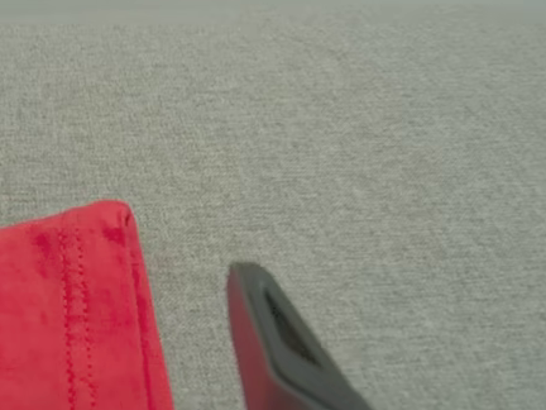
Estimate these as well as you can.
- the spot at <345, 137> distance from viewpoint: 0.239 metres
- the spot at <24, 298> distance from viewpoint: 0.148 metres
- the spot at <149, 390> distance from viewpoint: 0.139 metres
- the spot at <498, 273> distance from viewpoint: 0.203 metres
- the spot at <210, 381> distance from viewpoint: 0.148 metres
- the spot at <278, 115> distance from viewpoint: 0.241 metres
